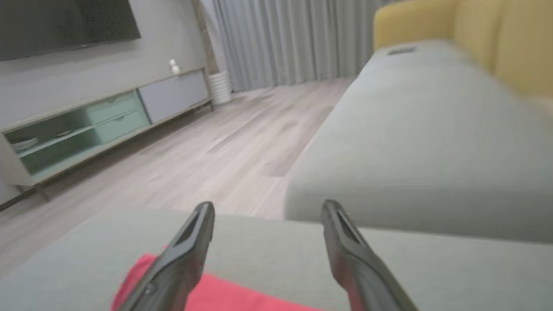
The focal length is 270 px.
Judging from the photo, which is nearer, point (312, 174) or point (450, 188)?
point (450, 188)

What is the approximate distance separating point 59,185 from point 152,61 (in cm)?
152.6

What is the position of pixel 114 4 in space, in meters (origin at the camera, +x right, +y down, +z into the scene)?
(-1.388, -1.293, 2.332)

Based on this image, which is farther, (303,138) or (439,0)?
(439,0)

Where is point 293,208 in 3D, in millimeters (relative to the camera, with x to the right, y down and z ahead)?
(38, 116, 574)

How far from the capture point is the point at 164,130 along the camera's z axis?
9.212 feet

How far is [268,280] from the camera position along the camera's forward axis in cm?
27.5

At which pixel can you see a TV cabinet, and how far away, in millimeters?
(80, 128), 1868 millimeters

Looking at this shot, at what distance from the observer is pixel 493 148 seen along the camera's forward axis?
19.55 inches

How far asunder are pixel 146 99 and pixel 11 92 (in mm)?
892

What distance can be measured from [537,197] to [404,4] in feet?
8.169

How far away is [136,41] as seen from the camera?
2630 mm

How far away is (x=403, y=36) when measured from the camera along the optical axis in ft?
8.091

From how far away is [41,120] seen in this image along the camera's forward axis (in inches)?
63.72

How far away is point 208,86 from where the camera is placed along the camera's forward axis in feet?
10.418

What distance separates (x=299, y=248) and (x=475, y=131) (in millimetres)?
476

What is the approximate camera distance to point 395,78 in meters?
1.129

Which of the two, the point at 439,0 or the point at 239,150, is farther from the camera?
the point at 439,0
